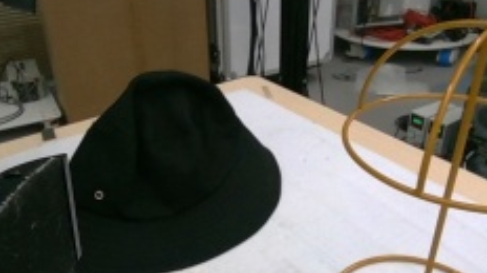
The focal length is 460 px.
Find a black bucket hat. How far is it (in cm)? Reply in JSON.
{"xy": [173, 169], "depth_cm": 48.3}
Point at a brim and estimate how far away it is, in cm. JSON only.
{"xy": [133, 248], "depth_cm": 46.2}
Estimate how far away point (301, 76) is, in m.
1.749
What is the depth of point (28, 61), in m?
2.538
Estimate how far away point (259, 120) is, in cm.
75.3
